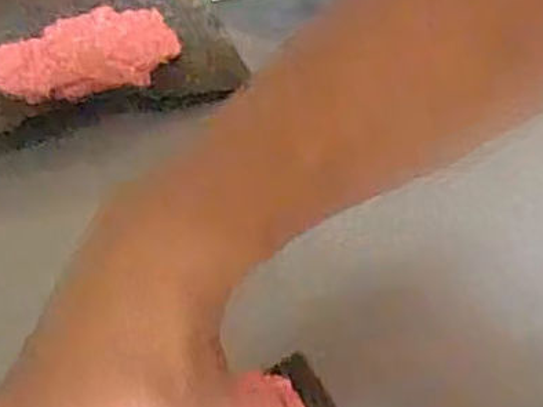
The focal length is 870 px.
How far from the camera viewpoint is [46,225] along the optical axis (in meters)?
0.454

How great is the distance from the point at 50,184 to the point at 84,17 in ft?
0.366

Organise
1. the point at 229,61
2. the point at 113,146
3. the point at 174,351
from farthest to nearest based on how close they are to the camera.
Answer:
the point at 229,61 > the point at 113,146 > the point at 174,351

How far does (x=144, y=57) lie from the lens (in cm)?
51.9

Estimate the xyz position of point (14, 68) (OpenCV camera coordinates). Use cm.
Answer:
(-15.2, -8.0, 50.9)

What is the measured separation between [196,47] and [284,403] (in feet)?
0.796

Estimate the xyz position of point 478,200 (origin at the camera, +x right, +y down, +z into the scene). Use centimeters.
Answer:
(11.9, -0.2, 50.2)

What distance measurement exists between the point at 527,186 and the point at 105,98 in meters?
0.251

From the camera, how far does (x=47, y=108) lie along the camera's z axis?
0.507m

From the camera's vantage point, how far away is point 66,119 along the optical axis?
506mm

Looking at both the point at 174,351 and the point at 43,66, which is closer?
the point at 174,351

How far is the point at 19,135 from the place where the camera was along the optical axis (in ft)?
1.619

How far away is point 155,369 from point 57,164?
22.0 centimetres

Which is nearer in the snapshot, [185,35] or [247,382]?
[247,382]

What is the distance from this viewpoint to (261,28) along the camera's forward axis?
56.4cm

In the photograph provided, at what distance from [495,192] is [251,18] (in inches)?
7.69

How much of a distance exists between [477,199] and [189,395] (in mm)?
261

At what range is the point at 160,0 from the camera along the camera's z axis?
22.39 inches

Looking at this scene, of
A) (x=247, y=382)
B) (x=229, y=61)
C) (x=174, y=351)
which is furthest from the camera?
(x=229, y=61)

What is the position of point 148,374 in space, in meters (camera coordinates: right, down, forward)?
(-0.042, 0.058, 0.293)

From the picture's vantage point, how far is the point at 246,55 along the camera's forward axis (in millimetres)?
547

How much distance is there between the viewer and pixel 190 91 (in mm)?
520

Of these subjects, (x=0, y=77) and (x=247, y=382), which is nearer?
(x=247, y=382)
